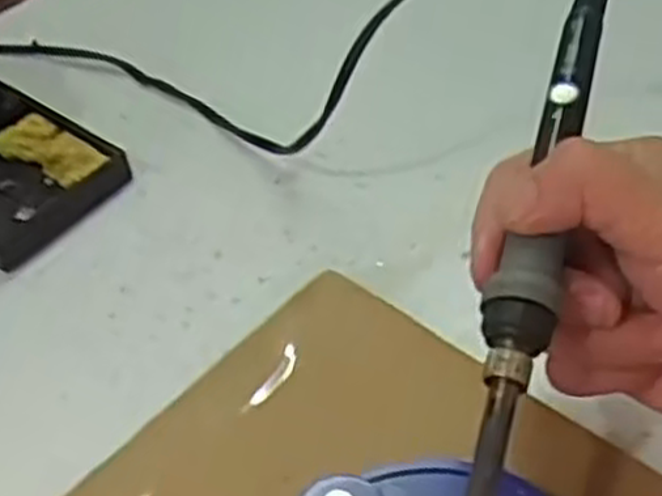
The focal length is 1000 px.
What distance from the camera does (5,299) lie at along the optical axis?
15.61 inches

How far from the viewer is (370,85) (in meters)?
0.410

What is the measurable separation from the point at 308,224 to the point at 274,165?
4.1 centimetres

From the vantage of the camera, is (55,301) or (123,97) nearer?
(55,301)

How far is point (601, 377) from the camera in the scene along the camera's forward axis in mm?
299

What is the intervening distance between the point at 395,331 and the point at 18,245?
0.163 meters

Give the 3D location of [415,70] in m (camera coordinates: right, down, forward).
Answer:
(0.034, -0.071, 0.399)

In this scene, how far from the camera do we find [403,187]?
1.397ft

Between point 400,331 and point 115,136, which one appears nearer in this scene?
point 400,331

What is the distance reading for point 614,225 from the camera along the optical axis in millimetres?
271

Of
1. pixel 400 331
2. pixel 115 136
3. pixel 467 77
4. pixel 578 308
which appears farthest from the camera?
pixel 115 136

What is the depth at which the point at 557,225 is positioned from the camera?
27.8 cm

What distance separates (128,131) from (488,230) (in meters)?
0.230

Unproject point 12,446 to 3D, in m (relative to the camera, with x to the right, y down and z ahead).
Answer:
(-0.114, 0.071, 0.357)

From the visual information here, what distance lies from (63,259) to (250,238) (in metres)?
0.076

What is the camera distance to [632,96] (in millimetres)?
475

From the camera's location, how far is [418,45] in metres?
0.383

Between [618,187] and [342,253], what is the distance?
5.98 inches

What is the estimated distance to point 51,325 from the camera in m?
0.389

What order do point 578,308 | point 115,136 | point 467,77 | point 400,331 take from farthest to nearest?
point 115,136 > point 467,77 > point 400,331 > point 578,308

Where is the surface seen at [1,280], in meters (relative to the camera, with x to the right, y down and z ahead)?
(-0.133, 0.013, 0.404)
